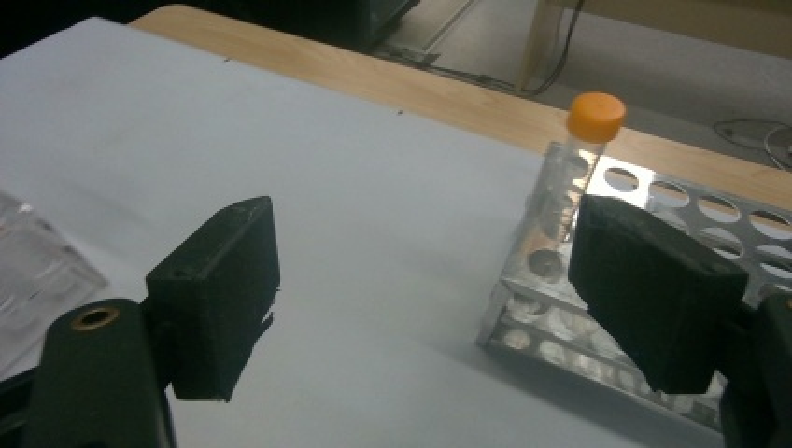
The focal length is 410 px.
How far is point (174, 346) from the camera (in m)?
0.07
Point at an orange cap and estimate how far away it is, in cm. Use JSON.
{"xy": [598, 111], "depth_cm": 16.1}
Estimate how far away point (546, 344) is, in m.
0.21
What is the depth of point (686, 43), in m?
1.83
